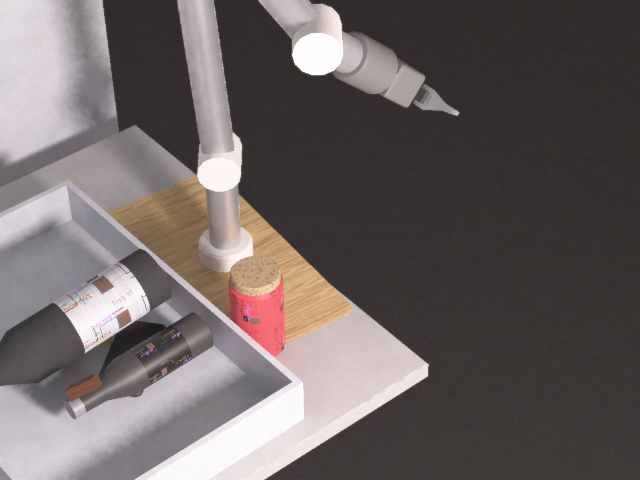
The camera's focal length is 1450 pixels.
Is the bottle at x=147, y=363 less than 100cm out from the lens? (yes/no)
No
Guess how far the point at x=505, y=226 is from the lens.
376cm
Estimate how far from the lens the point at x=474, y=230 is.
375cm
Taking depth into account, what's the distance between the block at x=83, y=387 and the jar at x=258, y=301?
27cm
Please report the distance between the lens and the jar at x=258, y=301.
208cm
What is the distance between the point at x=474, y=230 and the point at x=33, y=288, measured point to point?
170cm
